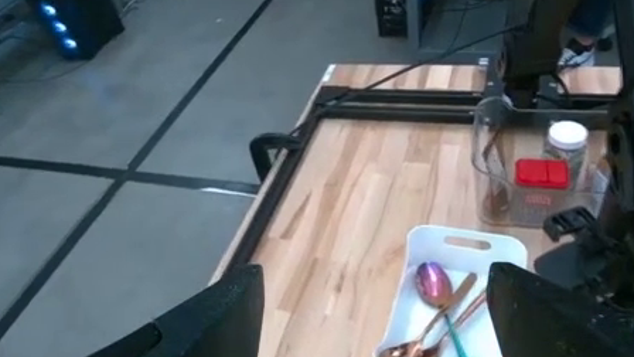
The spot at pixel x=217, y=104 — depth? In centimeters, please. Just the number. 272.1
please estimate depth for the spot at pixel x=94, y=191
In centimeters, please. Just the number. 236.4
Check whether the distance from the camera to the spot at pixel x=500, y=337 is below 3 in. no
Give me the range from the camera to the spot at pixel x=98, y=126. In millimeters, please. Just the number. 2814
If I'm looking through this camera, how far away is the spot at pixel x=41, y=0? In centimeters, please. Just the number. 320.4
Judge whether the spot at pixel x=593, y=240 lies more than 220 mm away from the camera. yes
